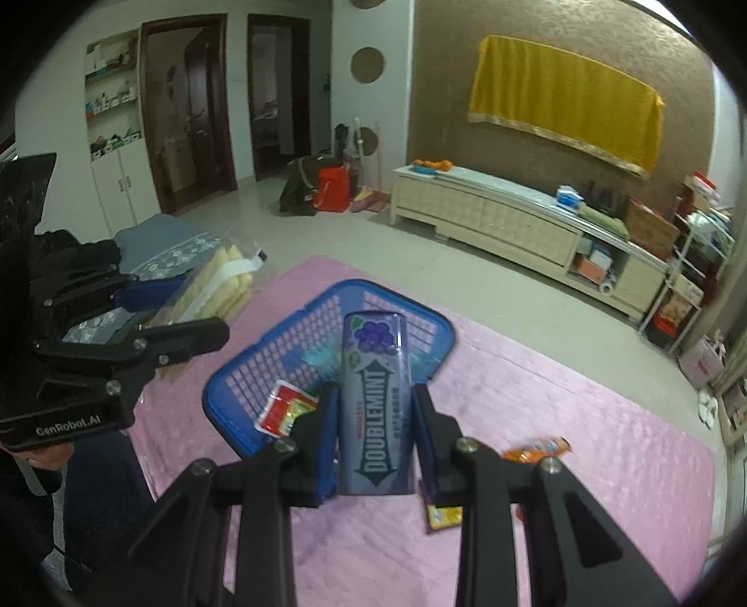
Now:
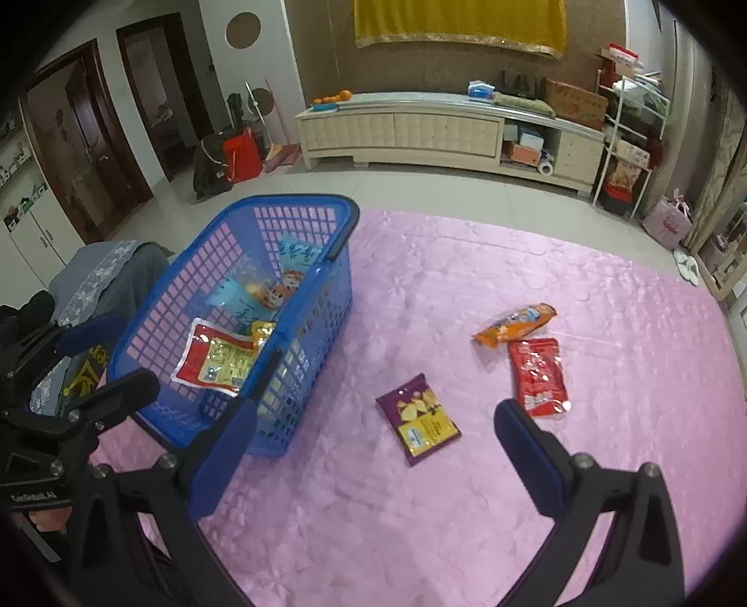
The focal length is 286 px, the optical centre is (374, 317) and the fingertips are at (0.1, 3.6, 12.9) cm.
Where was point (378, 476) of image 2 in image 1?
[399, 534]
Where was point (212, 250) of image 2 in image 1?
[320, 314]
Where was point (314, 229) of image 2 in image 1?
[413, 333]
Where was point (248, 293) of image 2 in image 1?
[338, 361]
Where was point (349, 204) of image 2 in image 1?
[450, 328]
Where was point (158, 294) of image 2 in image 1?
[266, 341]
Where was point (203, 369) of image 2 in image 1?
[283, 423]
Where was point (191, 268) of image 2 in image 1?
[299, 326]
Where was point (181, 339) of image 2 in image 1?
[271, 382]
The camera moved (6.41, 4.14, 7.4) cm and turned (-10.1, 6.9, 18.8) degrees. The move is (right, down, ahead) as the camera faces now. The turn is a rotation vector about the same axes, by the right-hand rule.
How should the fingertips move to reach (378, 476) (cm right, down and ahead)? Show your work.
Same point in image 1: (399, 534)
Lens distortion: too large to triangulate
Depth ≈ 22.8 cm
Right of the camera ≈ 0.3 cm
Down from the camera ≈ 14.2 cm
Offset = (right, down, depth) − fingertips = (0.3, 14.2, 22.8) − (0.1, 3.6, 12.9) = (0.2, 10.6, 9.9) cm
If I closed now, would that point be between the fingertips? no
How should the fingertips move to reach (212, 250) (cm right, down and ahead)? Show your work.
Same point in image 1: (320, 314)
Lens distortion: too large to triangulate
Depth ≈ 28.3 cm
Right of the camera ≈ -18.6 cm
Down from the camera ≈ -7.7 cm
Offset = (right, down, depth) − fingertips = (-18.6, -7.7, 28.3) − (0.1, 3.6, 12.9) = (-18.7, -11.3, 15.4) cm
If I closed now, would that point be between the fingertips? no
